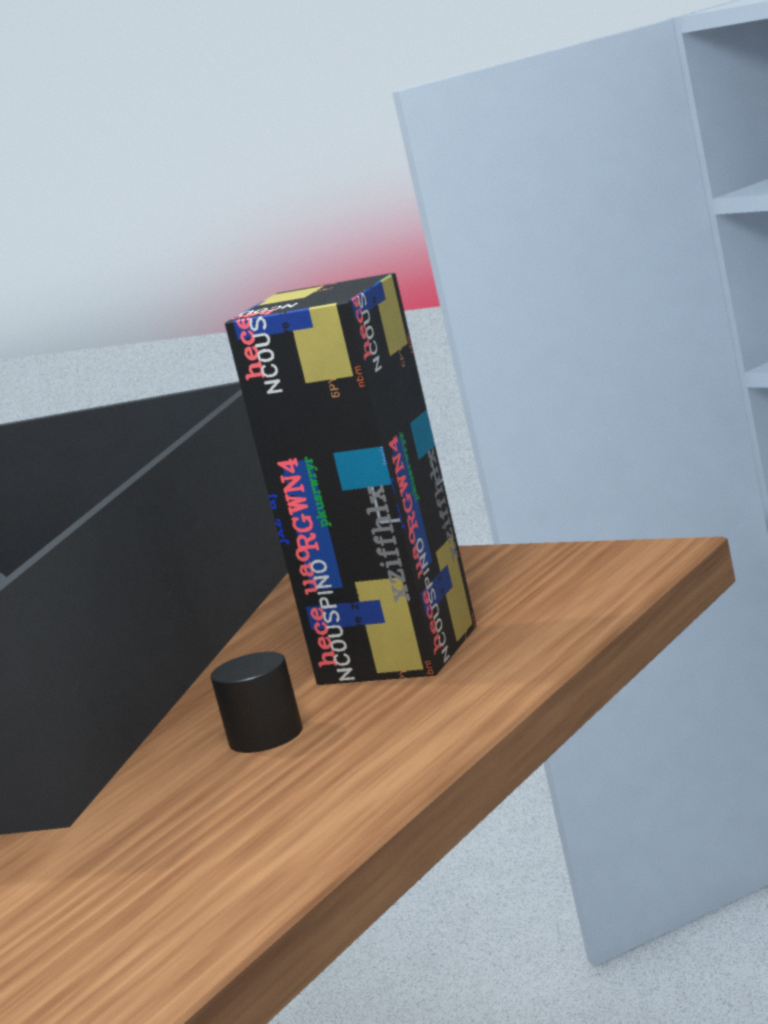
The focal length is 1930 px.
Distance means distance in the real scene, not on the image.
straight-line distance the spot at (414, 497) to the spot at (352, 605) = 65 mm.
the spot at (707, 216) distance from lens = 1898 mm.
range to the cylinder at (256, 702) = 942 mm.
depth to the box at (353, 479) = 974 mm.
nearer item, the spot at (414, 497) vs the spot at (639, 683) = The spot at (414, 497).
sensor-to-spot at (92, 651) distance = 961 mm.
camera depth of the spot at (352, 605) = 998 mm.
